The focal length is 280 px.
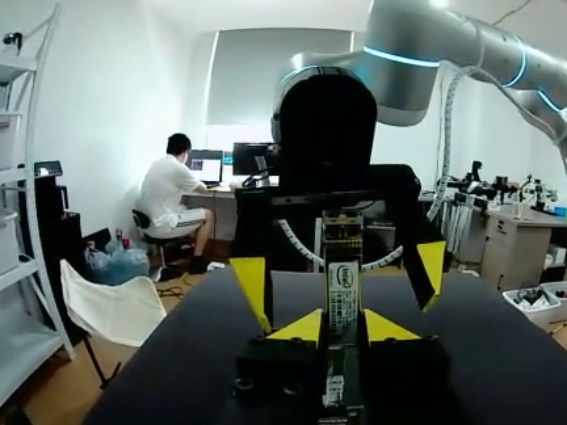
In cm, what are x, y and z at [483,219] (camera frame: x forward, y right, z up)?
(176.3, 156.1, -6.4)

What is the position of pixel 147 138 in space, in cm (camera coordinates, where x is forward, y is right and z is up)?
(261.9, -147.9, 75.6)

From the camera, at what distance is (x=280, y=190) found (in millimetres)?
199

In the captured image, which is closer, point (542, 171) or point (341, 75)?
point (341, 75)

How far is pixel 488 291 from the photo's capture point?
1.585 ft

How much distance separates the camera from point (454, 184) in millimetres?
2053

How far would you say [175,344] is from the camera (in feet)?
1.22

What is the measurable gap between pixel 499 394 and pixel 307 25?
3350 millimetres

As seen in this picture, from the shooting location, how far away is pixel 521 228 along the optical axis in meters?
1.32

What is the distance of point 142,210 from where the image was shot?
1.99 meters

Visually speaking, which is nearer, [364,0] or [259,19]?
[364,0]

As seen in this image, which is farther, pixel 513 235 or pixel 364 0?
pixel 364 0

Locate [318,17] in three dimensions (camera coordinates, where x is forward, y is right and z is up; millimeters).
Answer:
(2393, 258, 2064)

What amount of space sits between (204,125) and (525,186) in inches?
144.79

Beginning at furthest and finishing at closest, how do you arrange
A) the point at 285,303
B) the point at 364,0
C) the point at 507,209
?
1. the point at 364,0
2. the point at 507,209
3. the point at 285,303

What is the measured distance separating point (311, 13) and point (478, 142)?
7.620 feet

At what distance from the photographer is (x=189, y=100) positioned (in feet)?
10.12

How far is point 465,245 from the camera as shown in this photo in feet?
6.82

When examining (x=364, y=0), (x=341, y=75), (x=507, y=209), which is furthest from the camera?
(x=364, y=0)

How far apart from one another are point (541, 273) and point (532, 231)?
1.306 feet

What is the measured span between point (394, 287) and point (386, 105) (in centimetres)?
42.0

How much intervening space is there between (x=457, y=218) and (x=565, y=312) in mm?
1360

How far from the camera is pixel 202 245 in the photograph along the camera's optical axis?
2.43 meters
